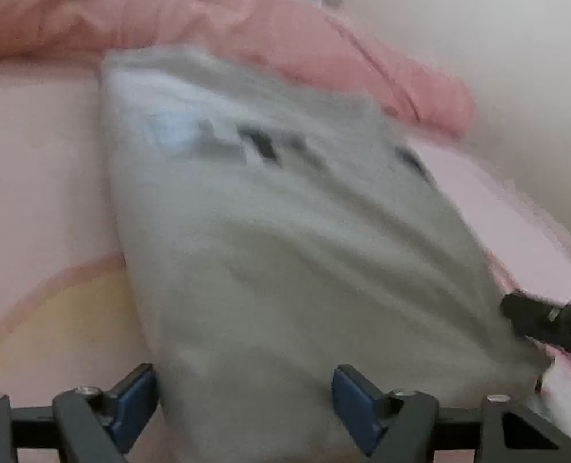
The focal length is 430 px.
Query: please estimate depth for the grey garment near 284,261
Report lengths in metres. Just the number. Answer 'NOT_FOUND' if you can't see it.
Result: 0.179
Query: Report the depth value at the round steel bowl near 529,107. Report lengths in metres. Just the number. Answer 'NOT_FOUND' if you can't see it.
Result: NOT_FOUND
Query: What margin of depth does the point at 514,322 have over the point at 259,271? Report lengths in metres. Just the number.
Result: 0.070
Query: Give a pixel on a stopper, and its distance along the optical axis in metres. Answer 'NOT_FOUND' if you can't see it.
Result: NOT_FOUND
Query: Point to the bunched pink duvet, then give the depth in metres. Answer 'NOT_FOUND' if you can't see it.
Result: 101,14, 0.526 metres
